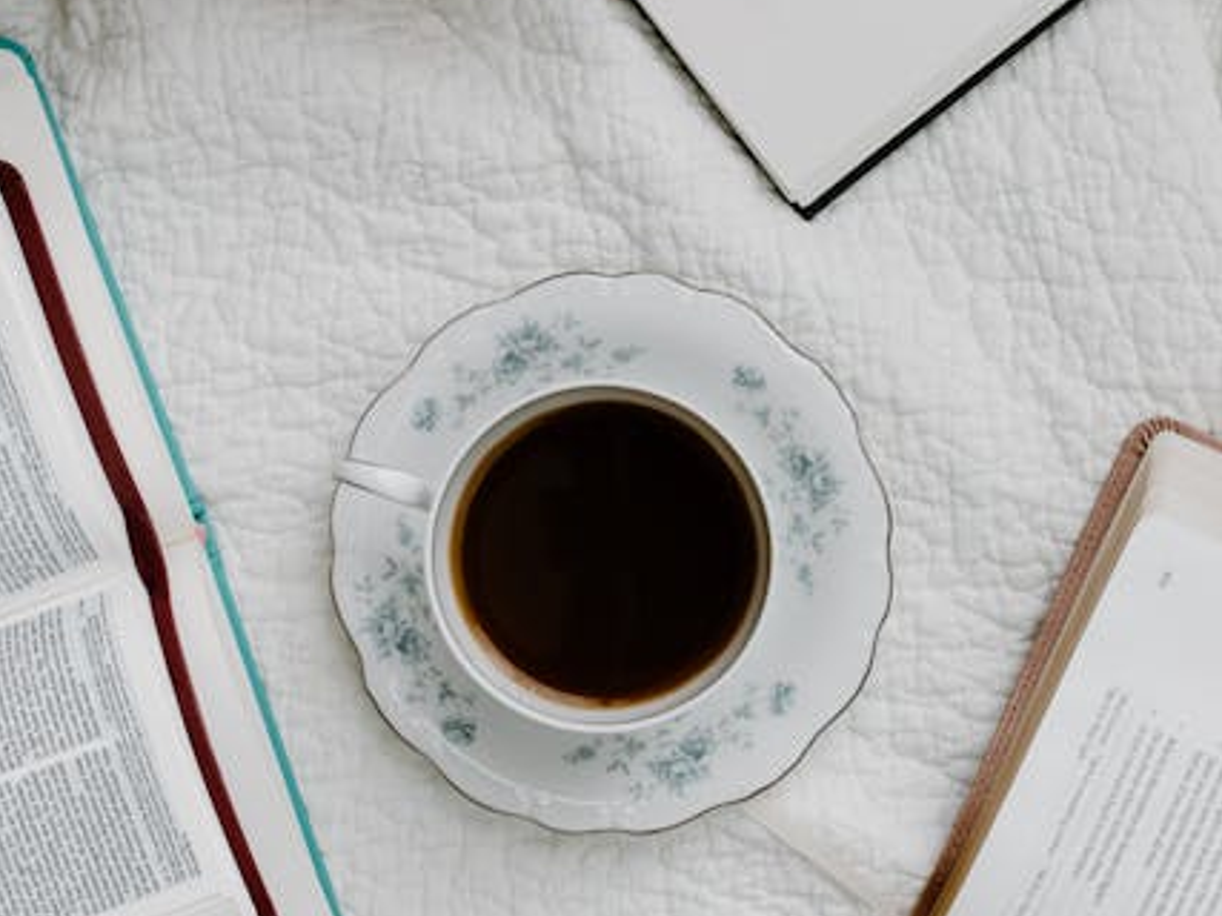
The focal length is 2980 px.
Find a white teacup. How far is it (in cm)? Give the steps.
Pixel: (465, 502)
Endpoints: (339, 473), (762, 588)
Apparent size = sqrt((762 - 339)^2 + (588 - 473)^2) = 438 px
Physical size ≈ 11.4 cm
Depth = focal length * physical size / apparent size = 2980 * 11.4 / 438 = 77.6 cm
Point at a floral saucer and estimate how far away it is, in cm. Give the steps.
Pixel: (802, 533)
Endpoints: (625, 276), (631, 831)
Apparent size = sqrt((631 - 625)^2 + (831 - 276)^2) = 555 px
Physical size ≈ 14.8 cm
Depth = focal length * physical size / apparent size = 2980 * 14.8 / 555 = 79.5 cm
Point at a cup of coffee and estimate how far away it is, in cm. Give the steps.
Pixel: (593, 556)
Endpoints: (341, 476), (765, 596)
Apparent size = sqrt((765 - 341)^2 + (596 - 476)^2) = 441 px
Physical size ≈ 11.6 cm
Depth = focal length * physical size / apparent size = 2980 * 11.6 / 441 = 78.4 cm
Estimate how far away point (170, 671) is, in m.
0.801
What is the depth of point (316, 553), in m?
0.815
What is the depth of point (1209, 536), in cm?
77.9
